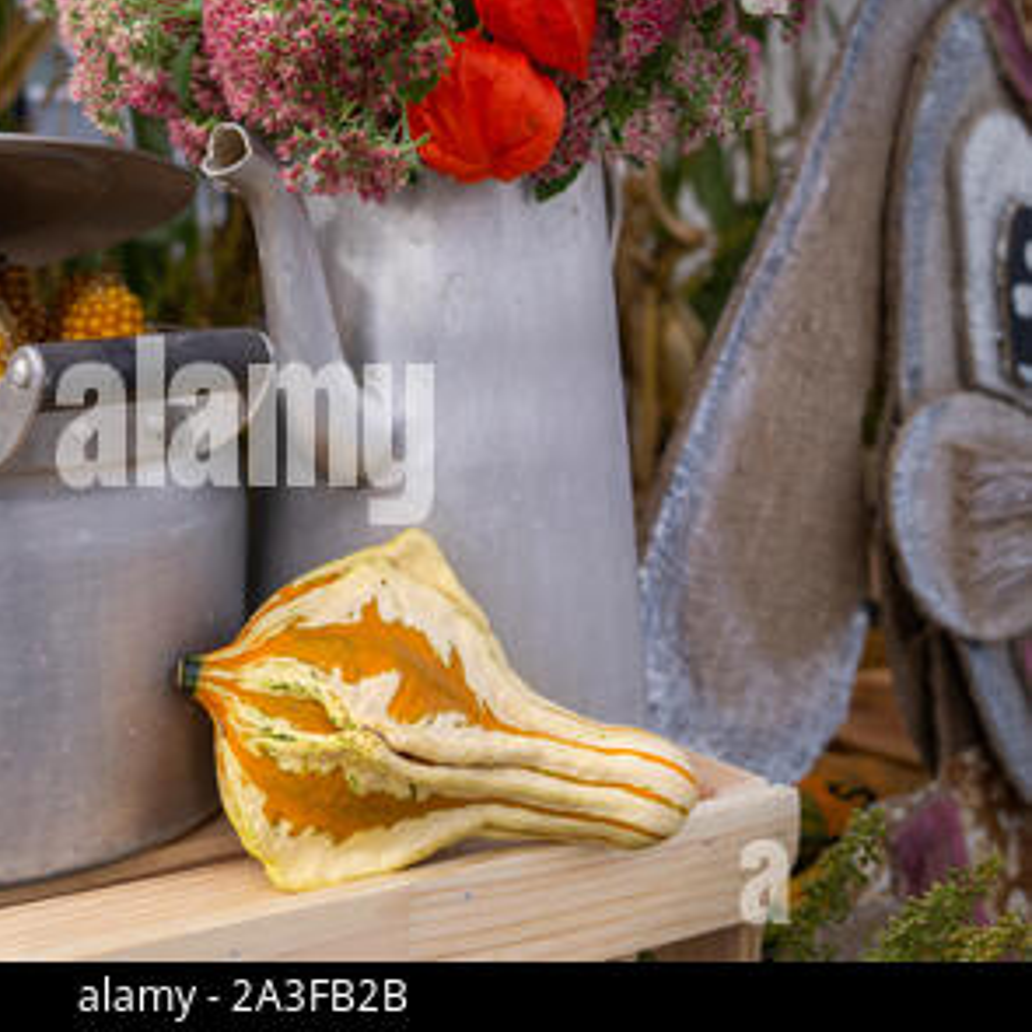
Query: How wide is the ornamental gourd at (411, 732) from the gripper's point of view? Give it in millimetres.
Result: 115 millimetres
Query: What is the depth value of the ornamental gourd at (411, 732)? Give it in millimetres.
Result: 750 millimetres
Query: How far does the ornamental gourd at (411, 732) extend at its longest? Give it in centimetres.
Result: 18.2 centimetres
